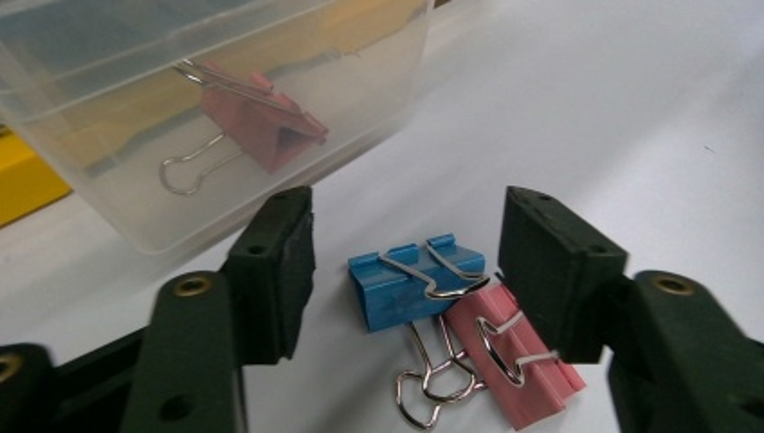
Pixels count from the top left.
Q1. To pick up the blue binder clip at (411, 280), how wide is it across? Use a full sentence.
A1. From the image, the width of the blue binder clip at (411, 280) is estimated at 0.026 m.

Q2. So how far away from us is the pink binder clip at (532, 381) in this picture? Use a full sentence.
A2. From the lens, the pink binder clip at (532, 381) is about 0.113 m away.

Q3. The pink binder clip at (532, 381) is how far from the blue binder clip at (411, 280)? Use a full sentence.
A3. As the crow flies, the blue binder clip at (411, 280) to the pink binder clip at (532, 381) is 0.046 m.

